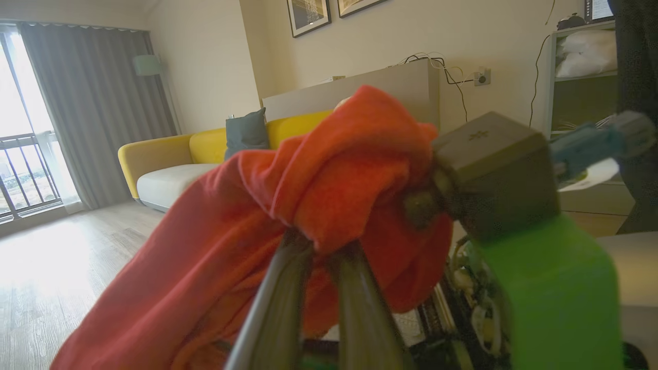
[INFO] point (498, 21) depth estimate: 1.40 metres
[INFO] point (82, 26) observed depth: 2.59 metres
[INFO] point (324, 60) depth from viewpoint: 2.14 metres
[INFO] spatial distance point (498, 21) to point (247, 81): 2.01 metres
[INFO] camera range to point (112, 104): 2.90 metres
[INFO] depth to point (116, 132): 2.95 metres
[INFO] 3D distance between point (56, 118) and point (82, 26): 1.05 metres
[INFO] point (247, 81) distance to camera: 2.41 metres
